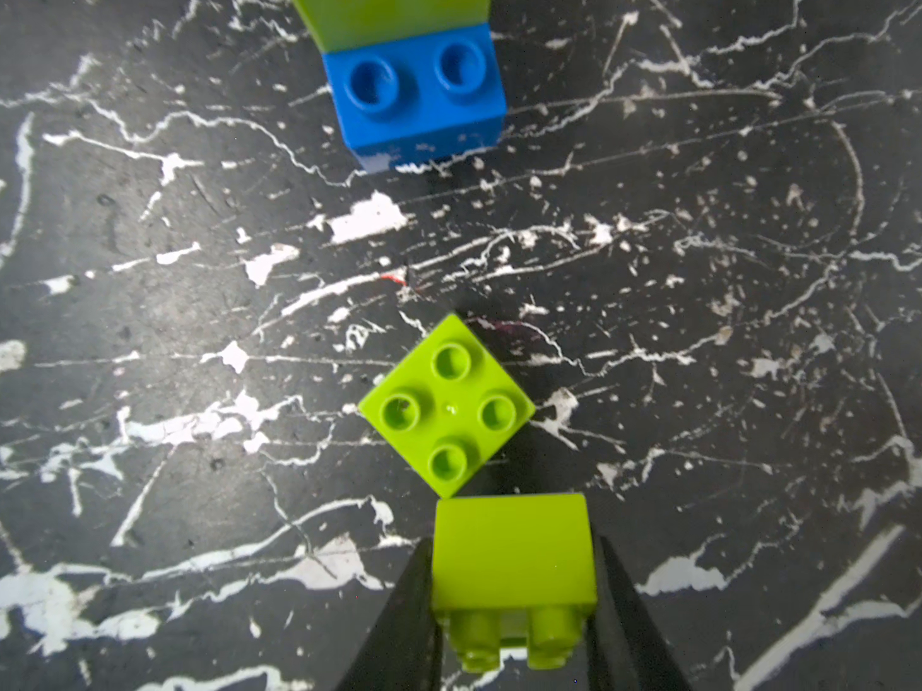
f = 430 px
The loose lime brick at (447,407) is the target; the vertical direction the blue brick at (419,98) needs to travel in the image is down.
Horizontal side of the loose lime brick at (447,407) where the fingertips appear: right
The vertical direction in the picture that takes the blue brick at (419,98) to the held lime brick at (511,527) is down.
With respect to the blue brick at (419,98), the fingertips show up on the right side of the frame.
